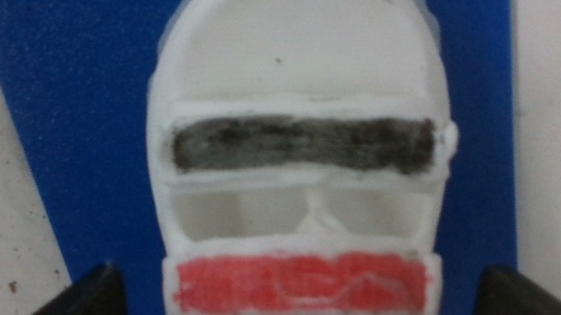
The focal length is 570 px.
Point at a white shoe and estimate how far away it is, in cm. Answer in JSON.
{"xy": [304, 134], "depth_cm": 9.4}
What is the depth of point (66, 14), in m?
0.114
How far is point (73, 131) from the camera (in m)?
0.121
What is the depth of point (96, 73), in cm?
11.7
